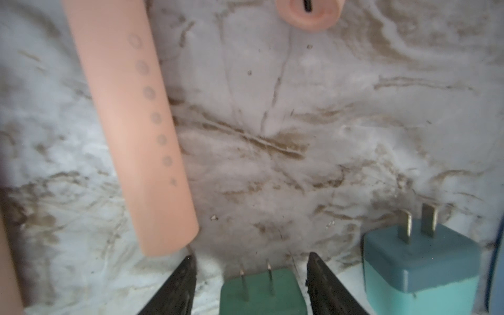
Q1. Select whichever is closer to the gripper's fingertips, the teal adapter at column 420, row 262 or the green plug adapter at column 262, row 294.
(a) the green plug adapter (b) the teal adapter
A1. a

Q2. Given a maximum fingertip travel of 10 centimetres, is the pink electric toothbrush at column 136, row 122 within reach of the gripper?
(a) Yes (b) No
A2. a

